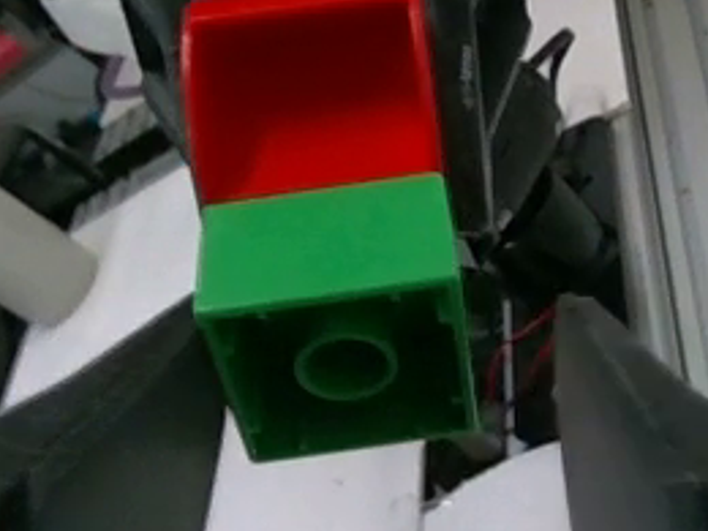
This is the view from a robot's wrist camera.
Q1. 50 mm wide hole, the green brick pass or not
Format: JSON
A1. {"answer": true}

